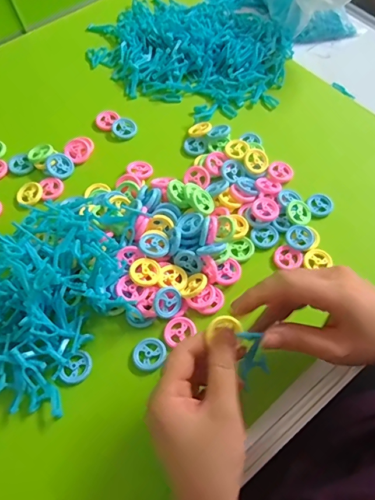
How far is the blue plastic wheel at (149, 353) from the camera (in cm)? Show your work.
Endpoints: (150, 337), (150, 372)
Actual size ≈ 3.2 cm
Size in pixels = 372 - 337 = 35 px
Focal length ≈ 410 px
Distance = focal length · actual size / size in pixels = 410 · 3.2 / 35 = 37.5 cm
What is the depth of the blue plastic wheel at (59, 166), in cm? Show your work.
Endpoints: (44, 166), (74, 166)
Actual size ≈ 3.5 cm
Size in pixels = 74 - 44 = 30 px
Distance = focal length · actual size / size in pixels = 410 · 3.5 / 30 = 47.8 cm
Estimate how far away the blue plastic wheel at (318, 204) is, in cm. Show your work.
Endpoints: (307, 205), (334, 205)
Actual size ≈ 3.1 cm
Size in pixels = 334 - 307 = 27 px
Distance = focal length · actual size / size in pixels = 410 · 3.1 / 27 = 47.1 cm
